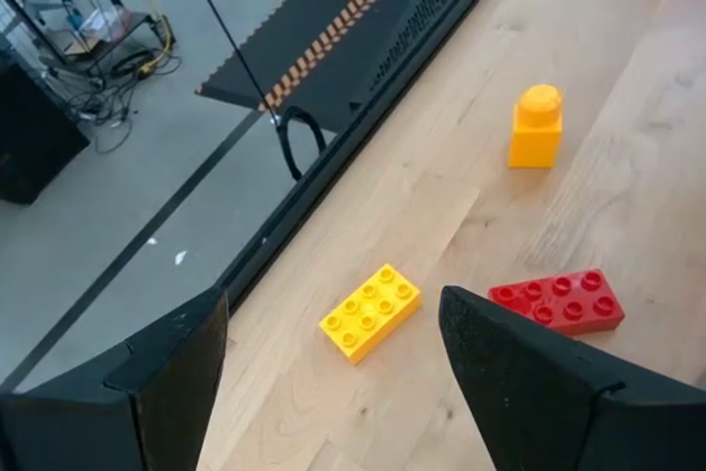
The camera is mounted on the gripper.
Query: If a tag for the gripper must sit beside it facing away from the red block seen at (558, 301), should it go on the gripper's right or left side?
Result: Left.
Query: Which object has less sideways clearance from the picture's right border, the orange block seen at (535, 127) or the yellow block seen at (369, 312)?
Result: The orange block.
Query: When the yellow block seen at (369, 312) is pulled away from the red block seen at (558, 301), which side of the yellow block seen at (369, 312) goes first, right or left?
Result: Left.
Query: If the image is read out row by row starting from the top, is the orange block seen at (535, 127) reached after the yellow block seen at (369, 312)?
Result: No.
